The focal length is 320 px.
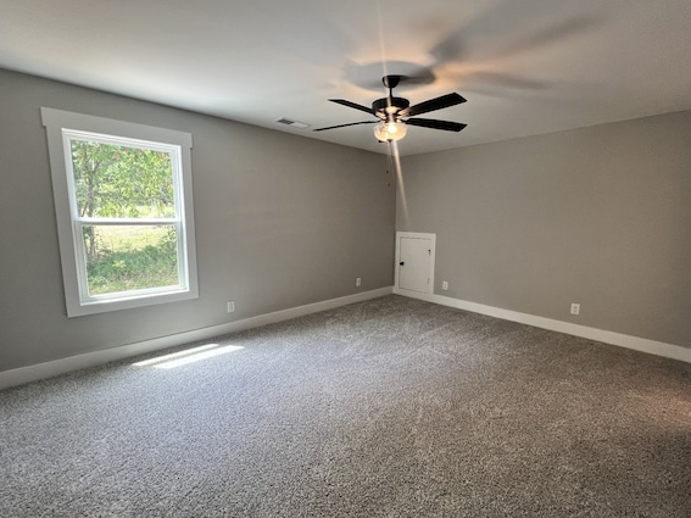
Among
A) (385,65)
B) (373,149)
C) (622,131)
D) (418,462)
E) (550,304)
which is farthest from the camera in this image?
(373,149)

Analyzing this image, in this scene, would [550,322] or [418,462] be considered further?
[550,322]

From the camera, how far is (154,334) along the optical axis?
11.0ft

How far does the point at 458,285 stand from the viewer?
4846 millimetres

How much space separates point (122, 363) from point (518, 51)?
4.04m

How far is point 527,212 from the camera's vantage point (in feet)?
13.4

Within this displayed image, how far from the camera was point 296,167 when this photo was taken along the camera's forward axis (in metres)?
4.29

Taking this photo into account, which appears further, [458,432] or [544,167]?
[544,167]

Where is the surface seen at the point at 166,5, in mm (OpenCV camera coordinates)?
(-908, -1288, 1687)

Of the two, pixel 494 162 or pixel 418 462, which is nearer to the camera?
pixel 418 462

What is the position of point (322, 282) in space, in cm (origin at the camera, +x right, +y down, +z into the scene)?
(-33, 34, 477)

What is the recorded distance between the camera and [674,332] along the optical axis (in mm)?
3119

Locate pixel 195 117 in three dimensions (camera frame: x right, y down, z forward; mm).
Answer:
(-1560, -1475, 3441)

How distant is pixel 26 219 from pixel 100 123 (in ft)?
3.24

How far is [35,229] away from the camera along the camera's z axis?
2671mm

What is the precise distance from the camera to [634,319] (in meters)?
3.35

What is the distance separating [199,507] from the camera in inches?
60.1

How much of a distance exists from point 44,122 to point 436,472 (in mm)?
3751

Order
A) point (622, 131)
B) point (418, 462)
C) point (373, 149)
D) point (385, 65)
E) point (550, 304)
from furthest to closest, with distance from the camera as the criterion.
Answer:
point (373, 149), point (550, 304), point (622, 131), point (385, 65), point (418, 462)

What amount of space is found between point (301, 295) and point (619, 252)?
379 centimetres

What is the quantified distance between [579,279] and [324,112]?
344 centimetres

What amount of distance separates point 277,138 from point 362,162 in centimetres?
150

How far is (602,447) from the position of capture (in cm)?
189
